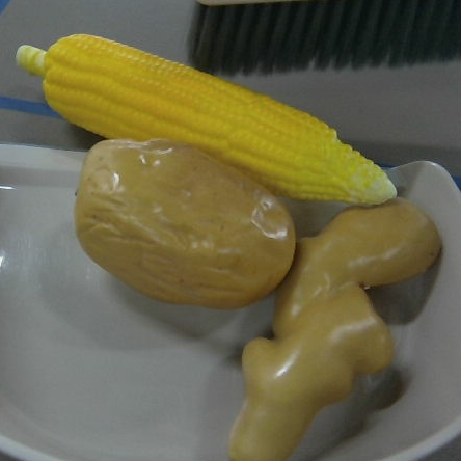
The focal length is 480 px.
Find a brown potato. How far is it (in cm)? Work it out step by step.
Pixel: (174, 222)
Edge pixels: (81, 176), (282, 277)
Size in the image = √((282 - 81)² + (277 - 176)²) = 225 px
Physical size ≈ 8.7 cm
Distance from the camera = focal length × physical size / size in the image = 480 × 8.7 / 225 = 18.6 cm
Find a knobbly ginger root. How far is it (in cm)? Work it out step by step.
Pixel: (331, 337)
Edge pixels: (275, 312), (384, 367)
Size in the image = √((384 - 275)² + (367 - 312)²) = 122 px
Physical size ≈ 4.5 cm
Distance from the camera = focal length × physical size / size in the image = 480 × 4.5 / 122 = 17.7 cm
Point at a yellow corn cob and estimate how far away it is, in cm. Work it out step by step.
Pixel: (112, 88)
Edge pixels: (17, 58), (393, 185)
Size in the image = √((393 - 17)² + (185 - 58)²) = 397 px
Physical size ≈ 20.4 cm
Distance from the camera = focal length × physical size / size in the image = 480 × 20.4 / 397 = 24.7 cm
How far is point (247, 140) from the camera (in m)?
0.208
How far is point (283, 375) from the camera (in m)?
0.169
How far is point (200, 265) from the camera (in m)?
0.174
